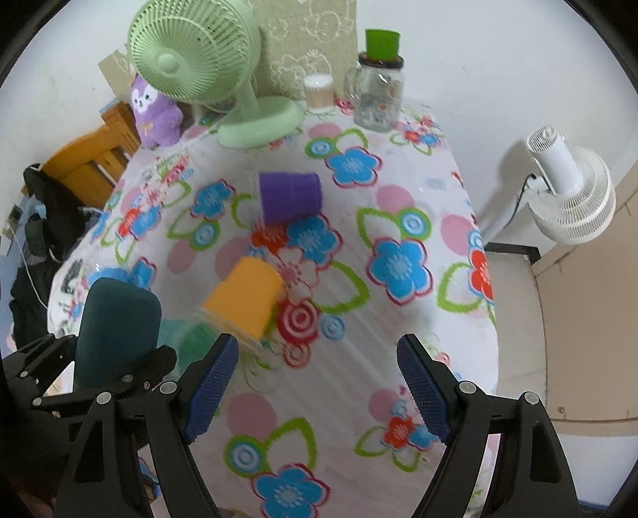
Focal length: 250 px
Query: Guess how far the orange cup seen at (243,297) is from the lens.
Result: 219 millimeters
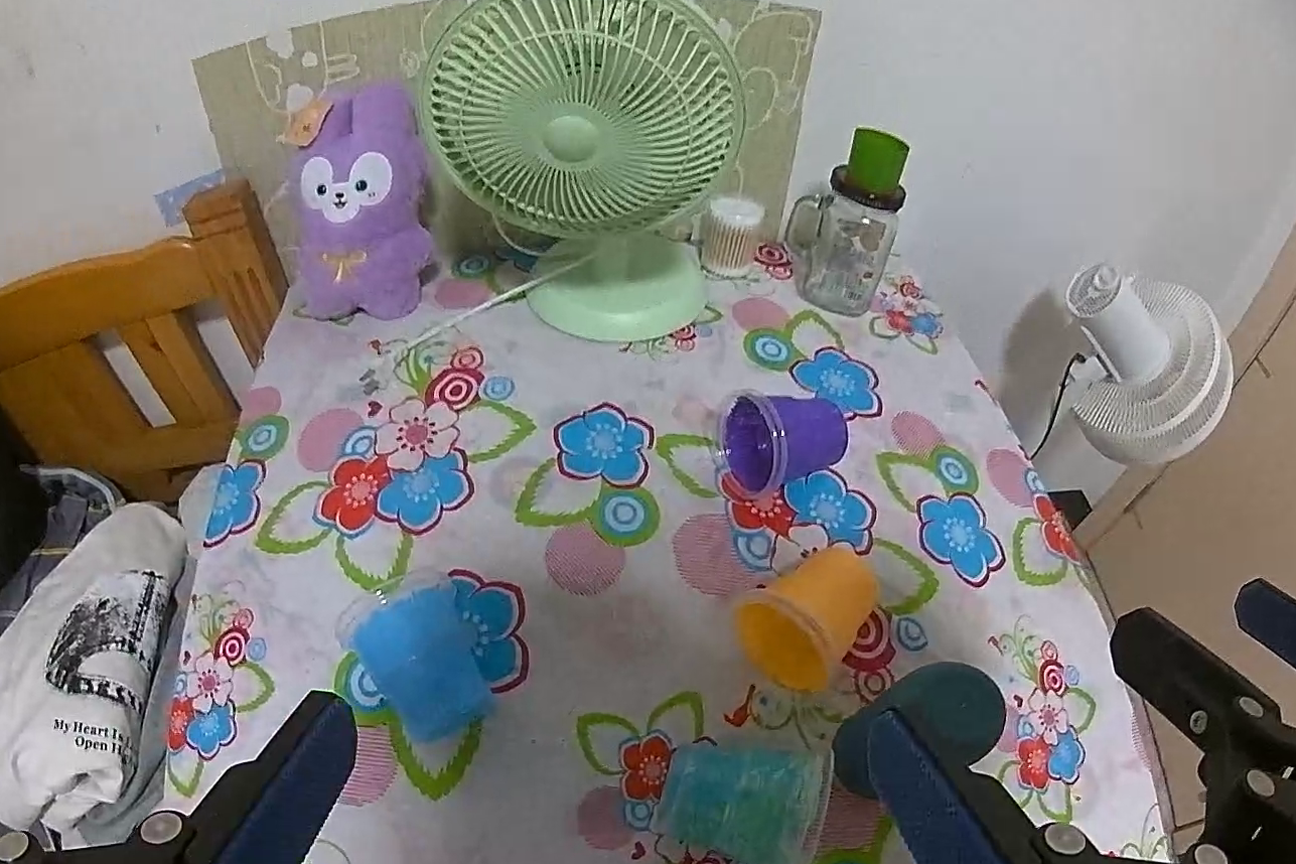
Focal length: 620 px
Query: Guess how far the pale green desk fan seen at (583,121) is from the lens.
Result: 324 millimeters
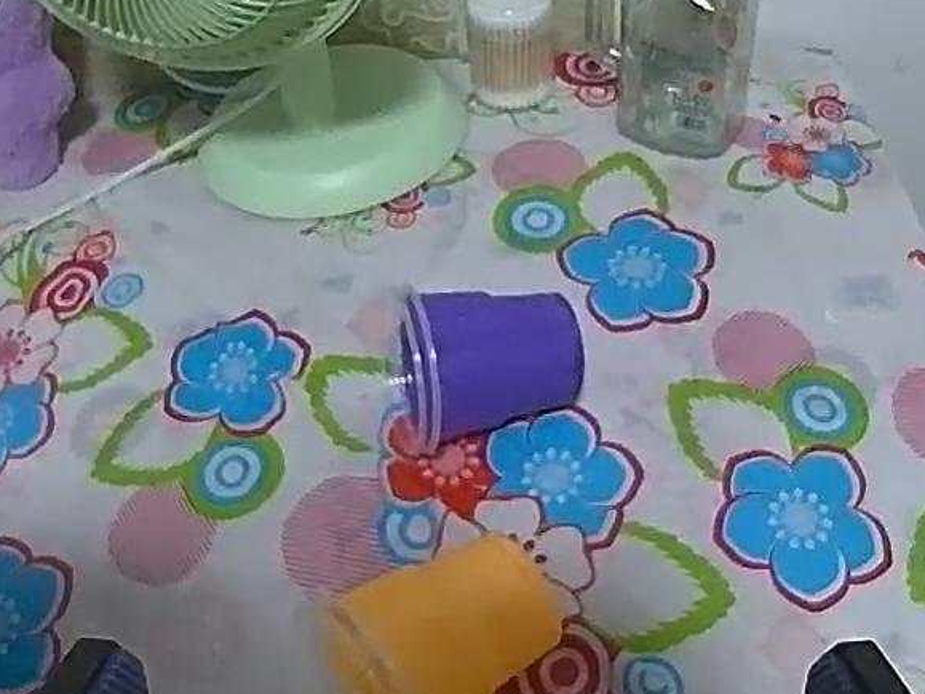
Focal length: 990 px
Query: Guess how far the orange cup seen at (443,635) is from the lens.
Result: 337 millimeters
